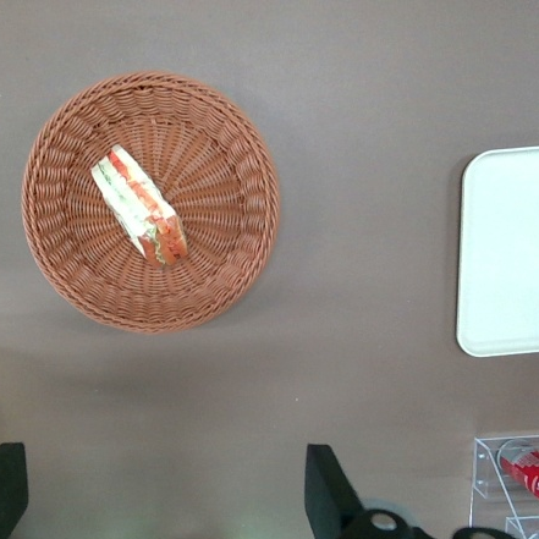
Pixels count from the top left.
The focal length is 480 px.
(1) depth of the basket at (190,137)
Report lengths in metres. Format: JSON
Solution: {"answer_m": 0.566}
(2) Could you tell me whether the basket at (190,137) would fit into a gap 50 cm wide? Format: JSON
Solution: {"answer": true}
